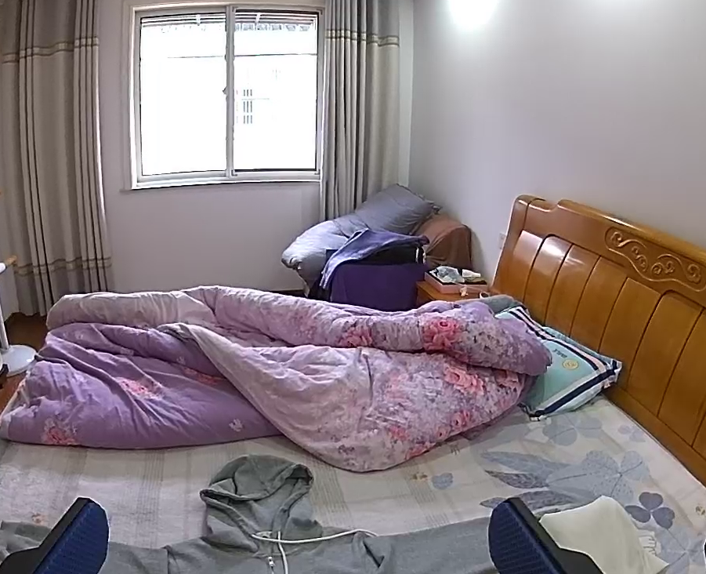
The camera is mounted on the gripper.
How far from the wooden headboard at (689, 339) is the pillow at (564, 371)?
479 millimeters

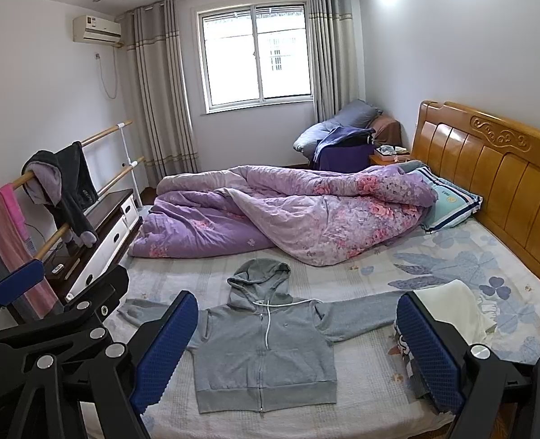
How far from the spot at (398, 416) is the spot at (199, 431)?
577 millimeters

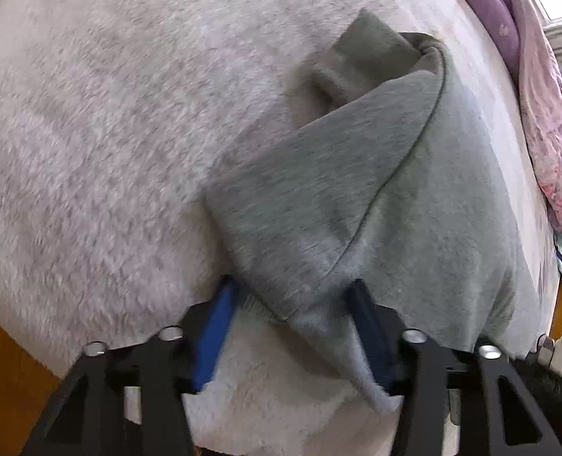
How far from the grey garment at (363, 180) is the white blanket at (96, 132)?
114 millimeters

